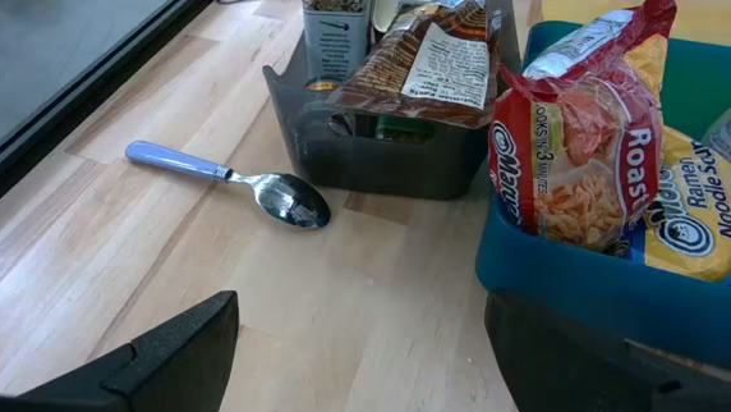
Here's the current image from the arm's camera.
Q1. Sideways, where's the dark grey bin at [386, 160] compared to the fingertips? Tell me briefly.
A1. I'd say 25 millimeters to the right.

Q2. Say how far the tool tip is from the blue-handled spoon at [292, 200]. Tell me briefly.
A2. Distance is 160 millimeters.

Q3. Vertical misalignment, gripper frame, to the dark grey bin at [386, 160]: how much and which way? Tell me briefly.
A3. 13 millimeters up.

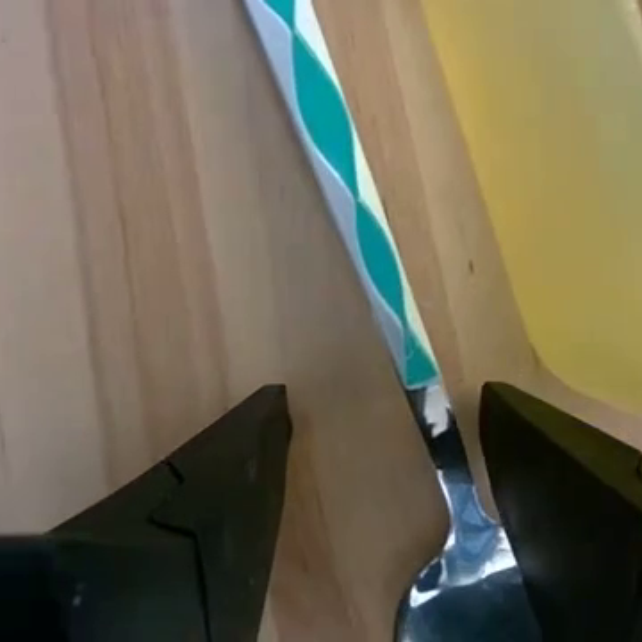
Q4. Sideways, where's the teal-and-white striped stick at [346, 197] compared to the fingertips? Tell me briefly.
A4. I'd say 9 millimeters to the left.

Q5. Vertical misalignment, gripper frame, to the teal-and-white striped stick at [346, 197]: how much and which way? Tell me briefly.
A5. 39 millimeters up.

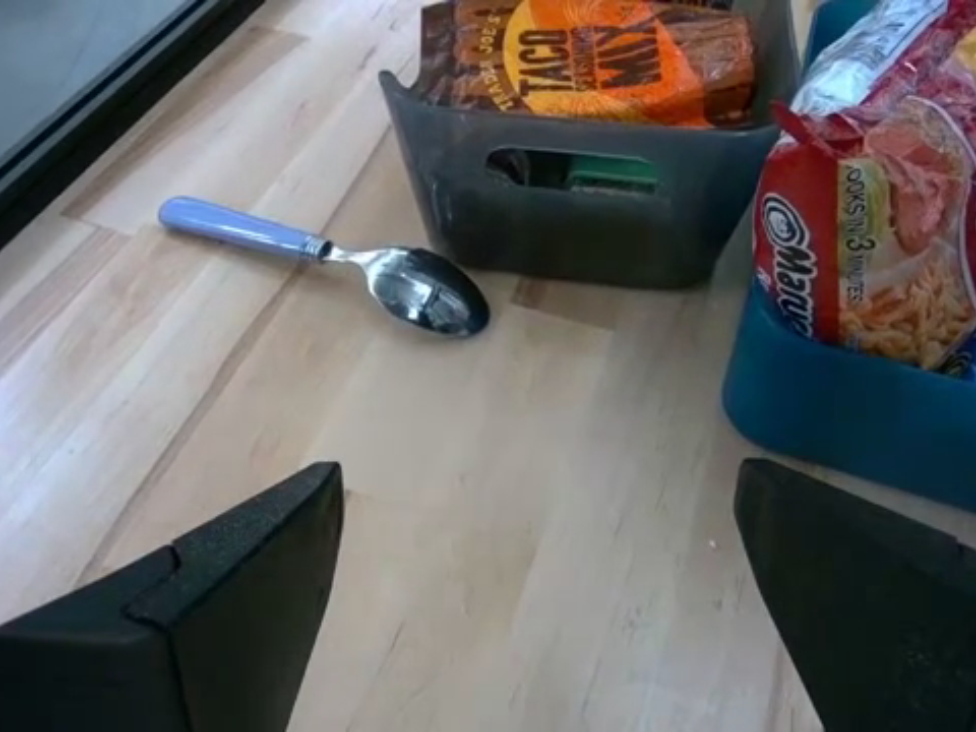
Q6. Sideways, where's the orange packet compared to the fingertips? Tell me briefly.
A6. I'd say 37 millimeters to the right.

Q7. Vertical misalignment, gripper frame, to the blue-handled spoon: how much and which way? Tell me briefly.
A7. 8 millimeters up.

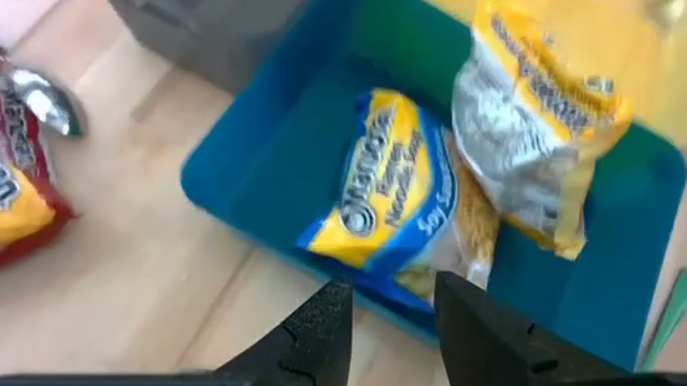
Q8. Sideways, where's the spoon at [44, 102] compared to the fingertips? Tell me briefly.
A8. I'd say 211 millimeters to the left.

Q9. Vertical misalignment, gripper frame, to the spoon at [44, 102]: how much and which way? Tell me briefly.
A9. 39 millimeters up.

